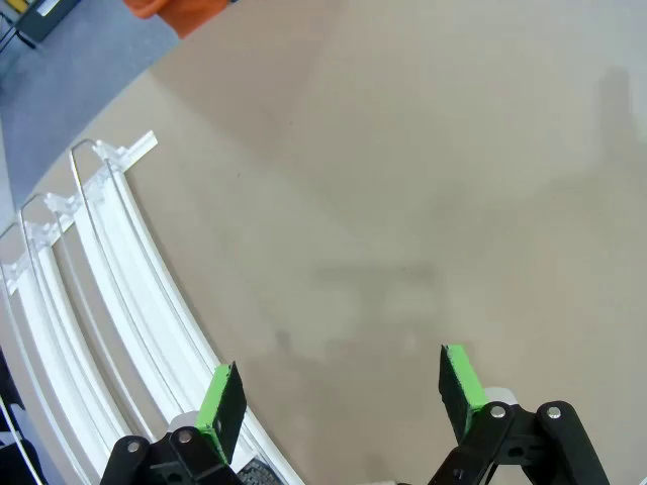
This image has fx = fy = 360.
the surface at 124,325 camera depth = 26.3cm
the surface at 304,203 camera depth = 25.8cm
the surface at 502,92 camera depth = 24.8cm
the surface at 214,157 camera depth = 27.2cm
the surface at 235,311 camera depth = 25.5cm
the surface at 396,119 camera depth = 25.6cm
